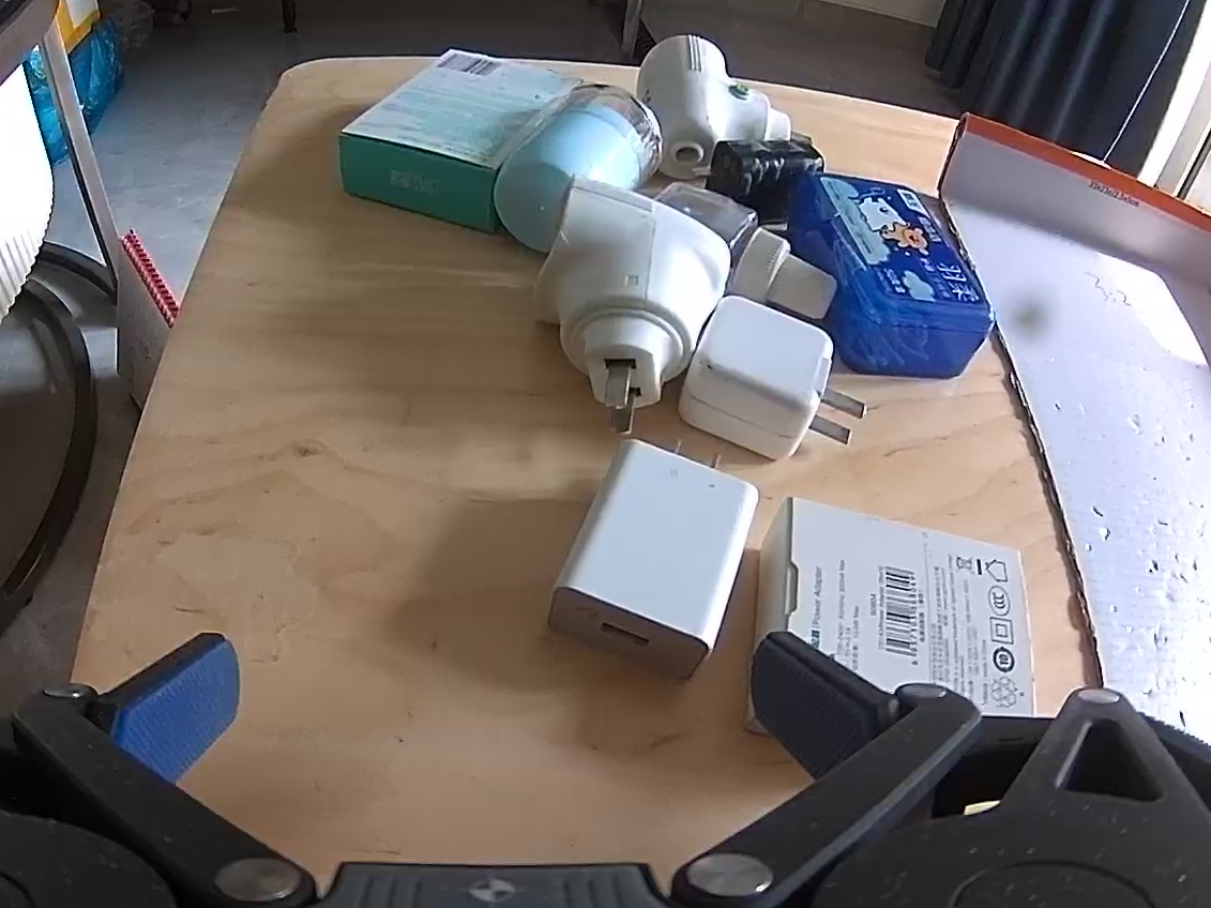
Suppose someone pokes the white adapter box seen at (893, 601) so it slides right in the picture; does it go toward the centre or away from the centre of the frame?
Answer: Away from the centre.
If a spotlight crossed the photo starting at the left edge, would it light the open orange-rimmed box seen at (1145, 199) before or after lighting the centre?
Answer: After.
